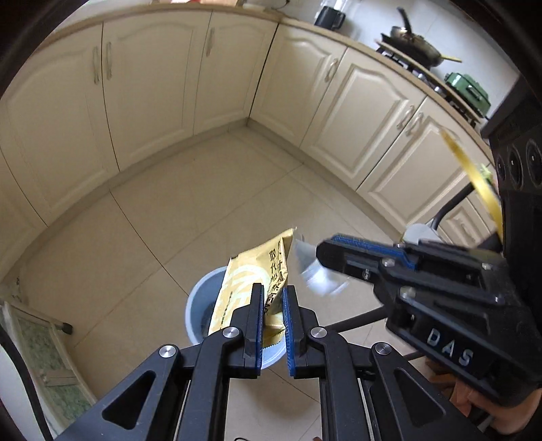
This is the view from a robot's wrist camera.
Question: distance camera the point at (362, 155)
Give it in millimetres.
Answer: 1048 mm

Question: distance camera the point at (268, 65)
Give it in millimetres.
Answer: 1001 mm

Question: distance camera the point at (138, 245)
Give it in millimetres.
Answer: 790 mm

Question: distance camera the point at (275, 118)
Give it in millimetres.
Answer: 1248 mm

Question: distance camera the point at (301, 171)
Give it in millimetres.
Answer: 1306 mm

